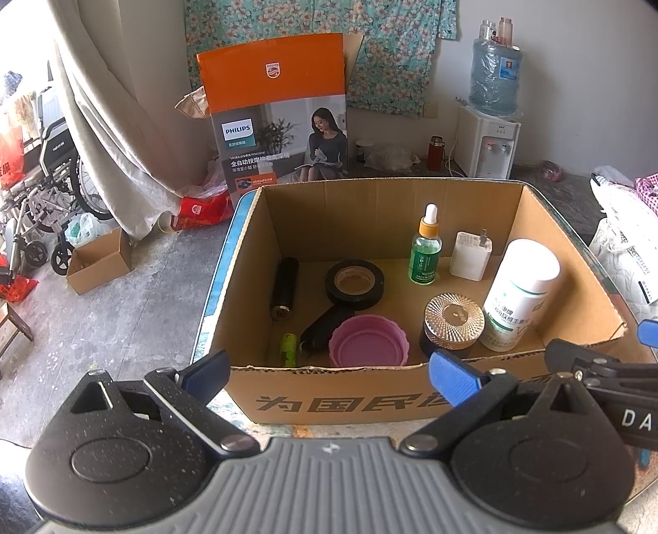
Looking through the camera, the cardboard box at column 369, row 397 is about 20.0 cm away.
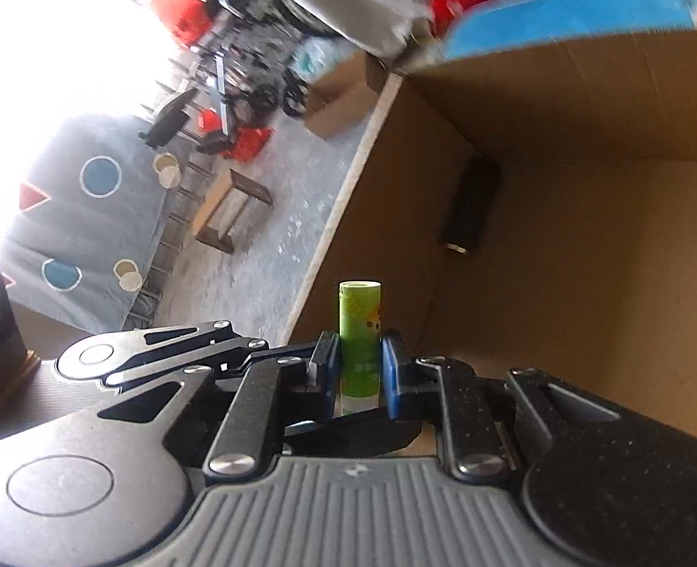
Looking through the camera, the surface at column 43, row 15 is about 142.1 cm away.
